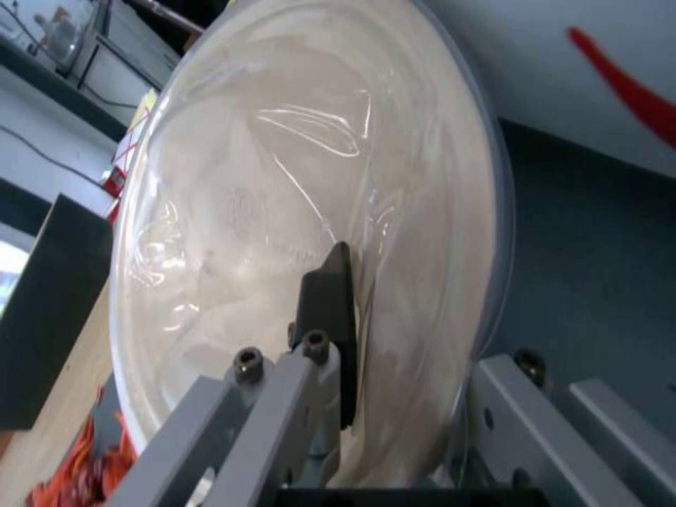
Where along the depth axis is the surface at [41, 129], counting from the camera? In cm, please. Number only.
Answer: 79.5
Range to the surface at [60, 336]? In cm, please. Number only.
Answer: 43.1
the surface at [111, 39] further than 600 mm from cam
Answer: Yes
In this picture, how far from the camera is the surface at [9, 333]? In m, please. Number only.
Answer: 0.397
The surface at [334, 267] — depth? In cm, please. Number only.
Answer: 12.6
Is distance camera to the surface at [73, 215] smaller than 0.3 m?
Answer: No
